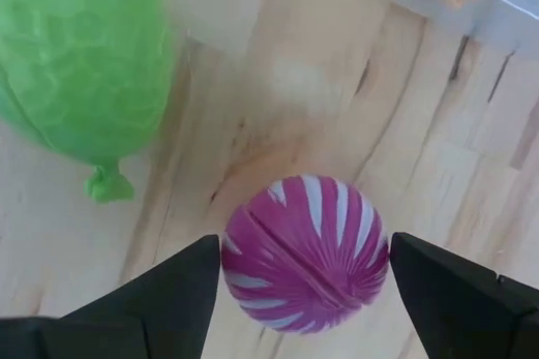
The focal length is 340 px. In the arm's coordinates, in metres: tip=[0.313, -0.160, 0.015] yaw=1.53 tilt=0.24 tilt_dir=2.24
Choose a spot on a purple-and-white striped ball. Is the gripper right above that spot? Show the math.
Purple-and-white striped ball: pixel (303, 253)
Where the gripper would land: (306, 245)
Error right in the image ≈ -0.005 m
Error up in the image ≈ 0.002 m
Image right, in the arm's axes = (cos(yaw), sin(yaw)) = (cos(1.53), sin(1.53)) = (0.041, 0.999)
Image up, in the arm's axes = (-sin(yaw), cos(yaw)) = (-0.999, 0.041)
Move = error right * image right + error up * image up = -0.005 * (0.041, 0.999) + 0.002 * (-0.999, 0.041) = (-0.002, -0.005) m
New position = tip + move = (0.313, -0.160) + (-0.002, -0.005) = (0.311, -0.165) m
Distance to move = sqrt((-0.002)^2 + (-0.005)^2) = 0.005 m
Lined up (within 0.02 m)? 0.005 < 0.02, so yes
